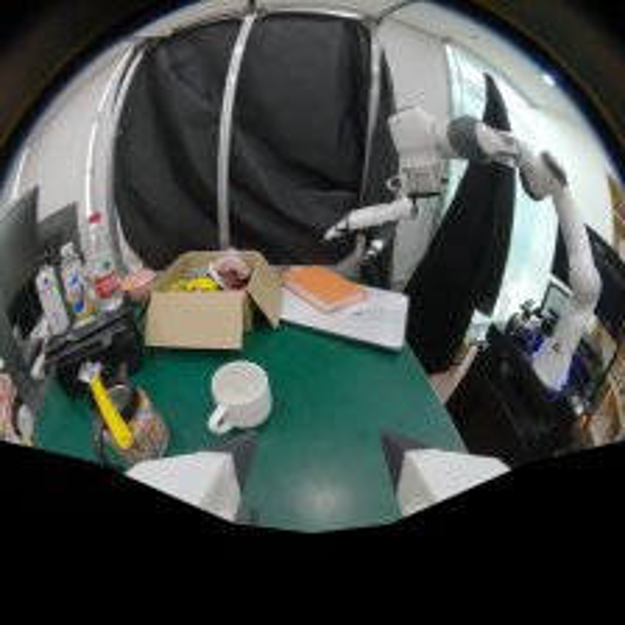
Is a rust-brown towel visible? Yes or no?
no
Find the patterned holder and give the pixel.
(132, 425)
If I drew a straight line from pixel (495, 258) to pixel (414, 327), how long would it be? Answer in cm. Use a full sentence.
Going straight from pixel (495, 258) to pixel (414, 327) covers 65.2 cm.
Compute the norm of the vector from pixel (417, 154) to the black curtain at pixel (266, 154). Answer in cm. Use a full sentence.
In the real scene, pixel (417, 154) and the black curtain at pixel (266, 154) are separated by 57.3 cm, point to point.
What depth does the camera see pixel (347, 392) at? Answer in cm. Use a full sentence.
Pixel (347, 392) appears at a camera distance of 45.2 cm.
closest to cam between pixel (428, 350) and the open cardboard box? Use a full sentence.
Between pixel (428, 350) and the open cardboard box, the one closer to the camera is the open cardboard box.
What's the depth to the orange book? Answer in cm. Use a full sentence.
The estimated depth of the orange book from the camera is 72.0 cm.
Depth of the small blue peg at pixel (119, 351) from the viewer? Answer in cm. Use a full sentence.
I don't see the small blue peg anywhere in the frame.
